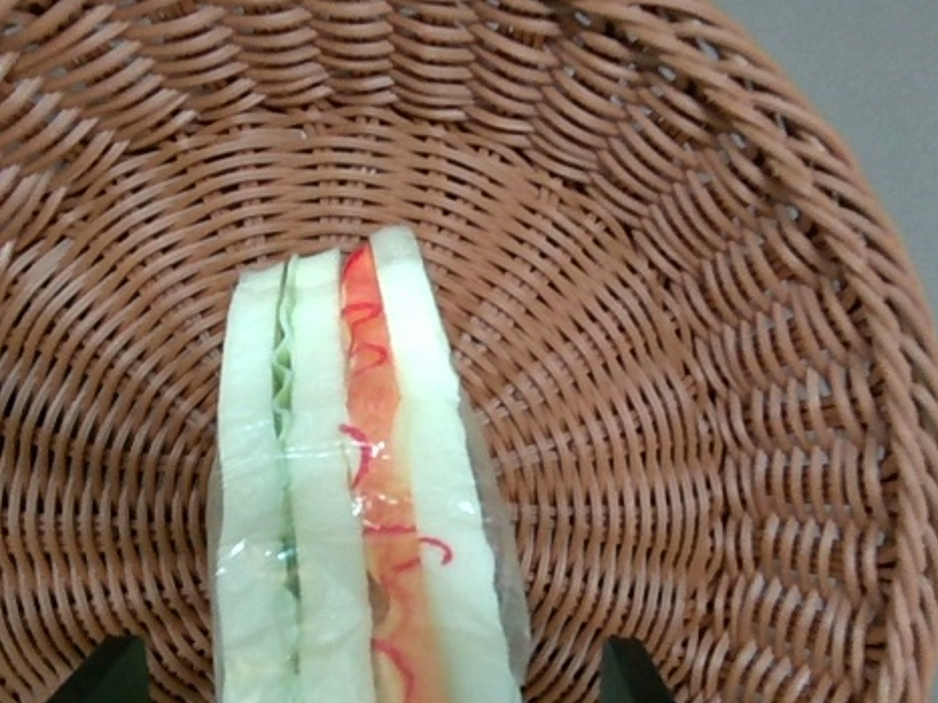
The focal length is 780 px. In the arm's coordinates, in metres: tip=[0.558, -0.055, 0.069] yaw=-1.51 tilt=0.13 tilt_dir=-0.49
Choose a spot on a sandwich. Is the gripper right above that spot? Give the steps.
Sandwich: pixel (369, 577)
Spot straight below the gripper: (380, 653)
Gap right in the picture ≈ -0.002 m
Gap up in the picture ≈ 0.024 m
Picture right, in the arm's axes = (cos(yaw), sin(yaw)) = (cos(-1.51), sin(-1.51)) = (0.061, -0.998)
Picture up, in the arm's axes = (-sin(yaw), cos(yaw)) = (0.998, 0.061)
Move = gap right * picture right + gap up * picture up = -0.002 * (0.061, -0.998) + 0.024 * (0.998, 0.061) = (0.024, 0.003) m
New position = tip + move = (0.558, -0.055) + (0.024, 0.003) = (0.582, -0.052) m
Length of the move = sqrt(0.024^2 + 0.003^2) = 0.024 m
Lined up (within 0.02 m)? 0.024 >= 0.02, so no
